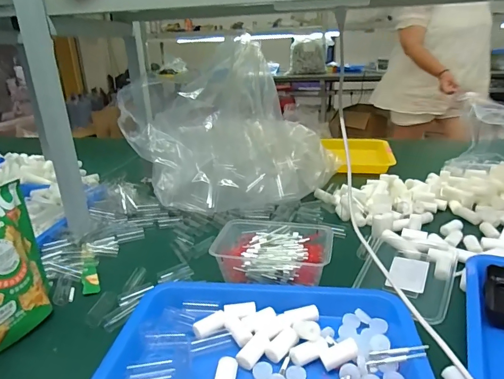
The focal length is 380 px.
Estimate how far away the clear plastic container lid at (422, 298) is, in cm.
55.7
